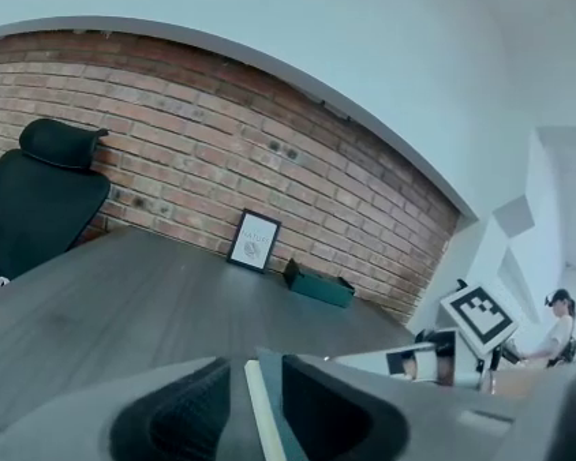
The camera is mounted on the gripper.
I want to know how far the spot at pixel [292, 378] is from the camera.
The depth is 9.1 centimetres.

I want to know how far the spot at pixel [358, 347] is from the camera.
The depth is 47.3 centimetres.

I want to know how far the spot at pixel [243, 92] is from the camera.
The depth is 65.8 centimetres.

